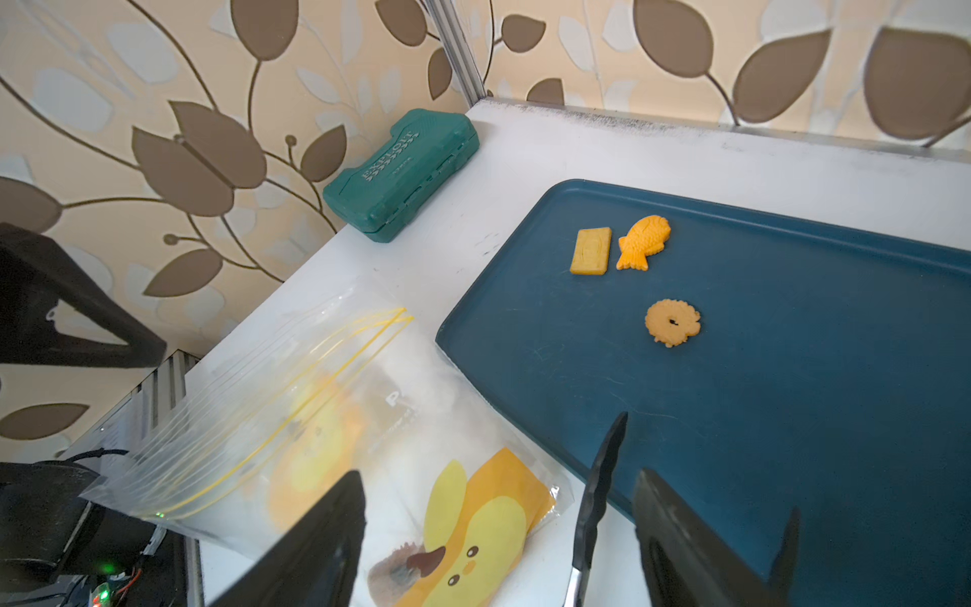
What's the lateral misalignment of the blue tray @ x=787, y=421 relative to the jaws (metres)? A rough figure will do.
right: 0.19 metres
If the gripper moves 0.22 metres in the direction it points, is it still short of the blue tray @ x=787, y=421, or not? Write 1 for yes and 0 for no.
0
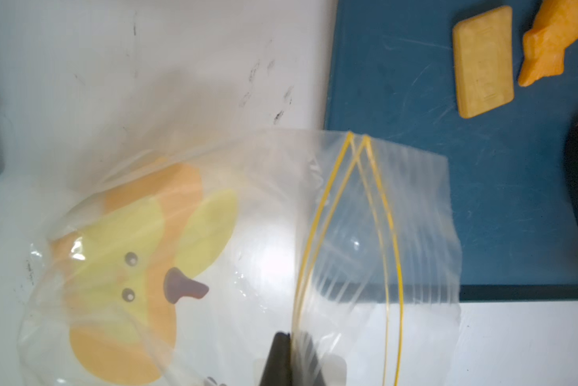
What's the lateral misalignment of the orange fish cookie @ x=563, y=25 relative to the jaws (metres)? A rough figure will do.
right: 0.17 metres
If the gripper moves 0.06 metres in the direction it points, is it still short of the orange fish cookie @ x=563, y=25, or not? Write 1 for yes and 0 for no.
1
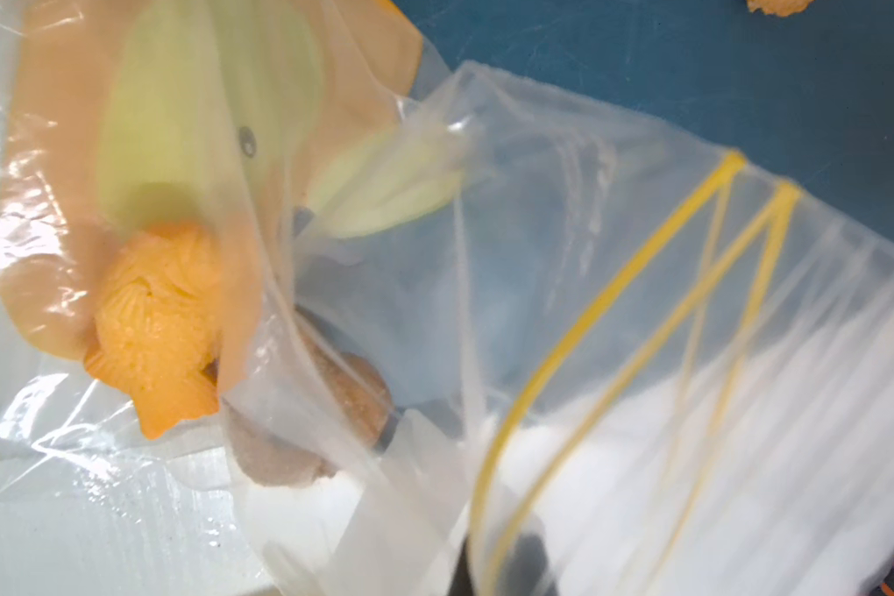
What's the lateral misalignment of the orange fish cookie relative to the jaws (metres)? A rough figure will do.
left: 0.09 metres
If the gripper moves 0.1 metres in the direction it points, is it still short of the orange fish cookie, or not? Write 1 for yes and 0 for no.
0
